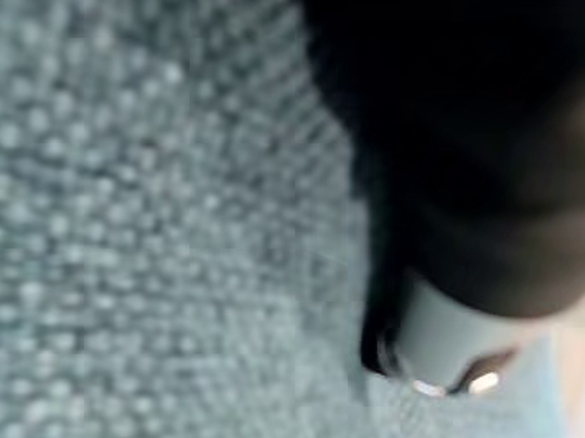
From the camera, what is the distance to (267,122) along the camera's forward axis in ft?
0.243

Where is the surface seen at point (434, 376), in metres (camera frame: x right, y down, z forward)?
(0.026, 0.029, 0.092)

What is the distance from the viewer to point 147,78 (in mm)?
62

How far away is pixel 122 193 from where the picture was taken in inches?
2.42

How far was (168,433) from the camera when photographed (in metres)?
0.066

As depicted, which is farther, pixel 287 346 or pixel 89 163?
pixel 287 346

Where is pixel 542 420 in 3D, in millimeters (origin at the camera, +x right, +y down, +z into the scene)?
(75, 61, 150)

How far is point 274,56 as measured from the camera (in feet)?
0.241

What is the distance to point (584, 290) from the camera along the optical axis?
0.227 ft

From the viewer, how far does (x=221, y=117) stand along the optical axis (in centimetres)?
6.9

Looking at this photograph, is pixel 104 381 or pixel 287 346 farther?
pixel 287 346

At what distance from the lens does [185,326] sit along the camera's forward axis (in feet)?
0.220

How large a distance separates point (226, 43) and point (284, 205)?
0.078 ft

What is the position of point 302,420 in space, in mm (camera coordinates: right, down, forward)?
(2, 34, 85)

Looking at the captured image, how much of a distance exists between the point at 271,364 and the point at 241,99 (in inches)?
1.56

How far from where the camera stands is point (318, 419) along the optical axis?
0.287 feet

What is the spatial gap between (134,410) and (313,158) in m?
0.044

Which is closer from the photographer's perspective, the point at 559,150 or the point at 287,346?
the point at 559,150

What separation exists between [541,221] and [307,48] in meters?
0.040

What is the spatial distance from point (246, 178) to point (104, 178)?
20 millimetres

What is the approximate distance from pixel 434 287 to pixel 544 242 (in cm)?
2.0
